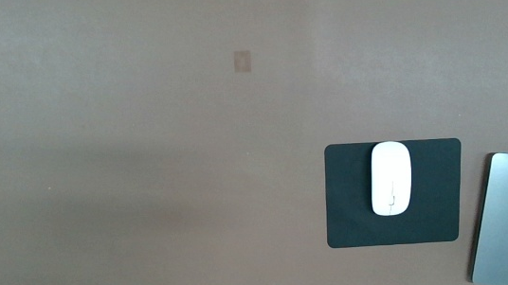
1. Would turning the camera left reduce the error in centring the white mouse?
no
2. Is the white mouse lost if only the right half of the frame is kept?
no
